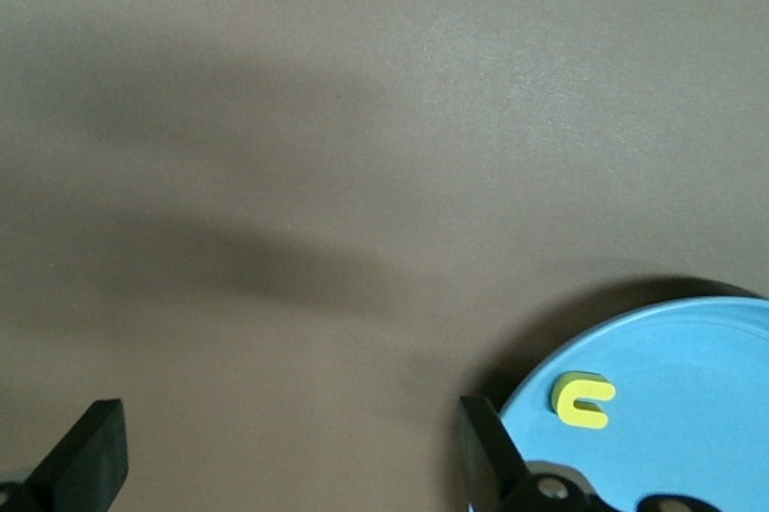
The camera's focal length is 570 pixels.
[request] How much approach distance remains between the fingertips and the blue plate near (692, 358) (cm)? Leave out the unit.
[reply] 8.3
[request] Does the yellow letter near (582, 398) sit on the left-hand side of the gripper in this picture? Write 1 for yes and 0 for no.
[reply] 0
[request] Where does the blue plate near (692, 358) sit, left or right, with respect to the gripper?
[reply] right
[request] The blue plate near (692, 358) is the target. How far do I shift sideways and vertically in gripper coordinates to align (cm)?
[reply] 17.4 to the right, 2.2 down
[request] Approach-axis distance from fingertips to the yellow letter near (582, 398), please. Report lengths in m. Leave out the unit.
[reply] 0.088
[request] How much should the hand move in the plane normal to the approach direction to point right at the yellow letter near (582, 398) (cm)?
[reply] 12.7 to the right, 4.2 down
